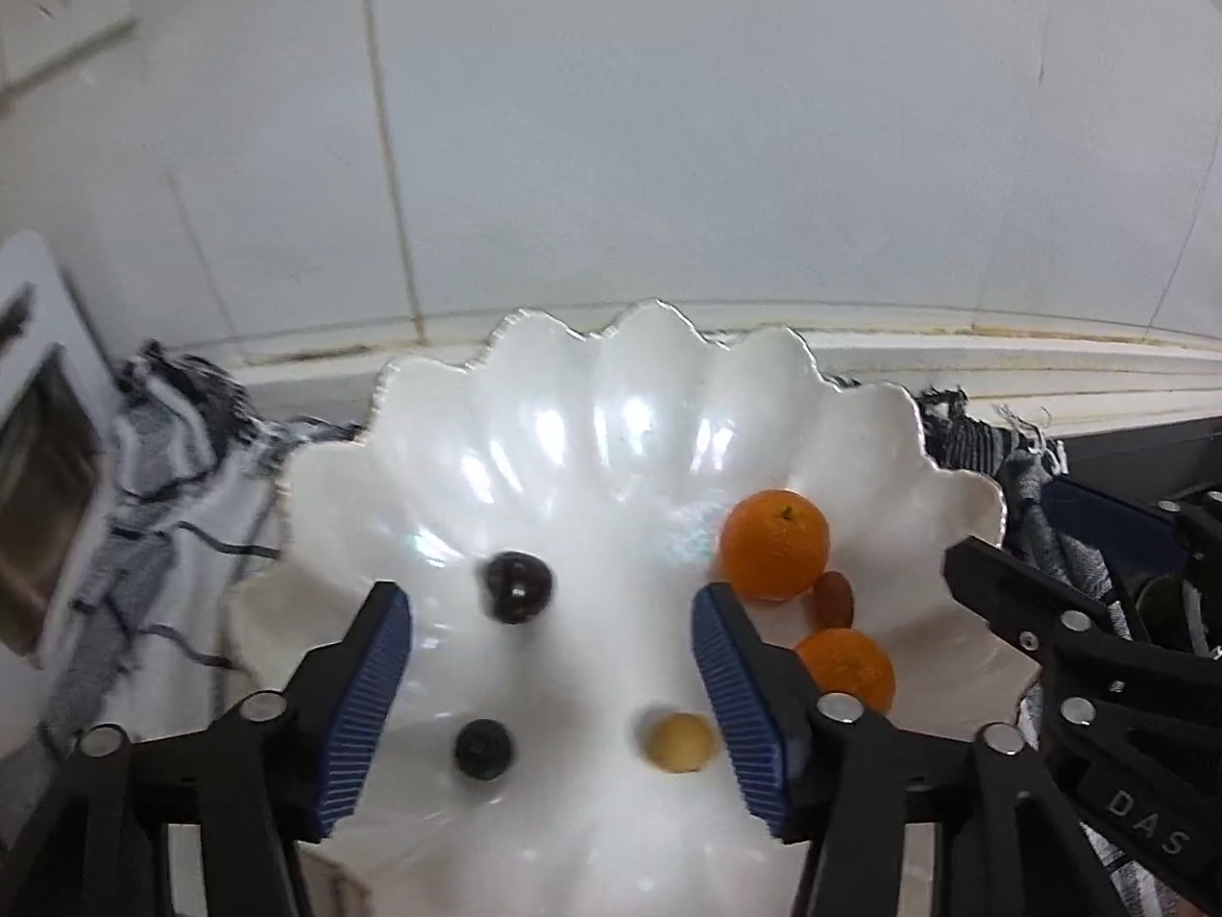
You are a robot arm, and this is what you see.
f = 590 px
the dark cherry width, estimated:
1.1 inches
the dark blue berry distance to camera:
7.2 inches
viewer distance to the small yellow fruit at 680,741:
7.3 inches
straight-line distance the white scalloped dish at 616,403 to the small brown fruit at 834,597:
5.2 inches
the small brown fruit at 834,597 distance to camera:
8.5 inches
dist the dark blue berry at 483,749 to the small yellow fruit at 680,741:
2.7 inches
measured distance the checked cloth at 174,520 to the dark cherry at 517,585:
7.0 inches
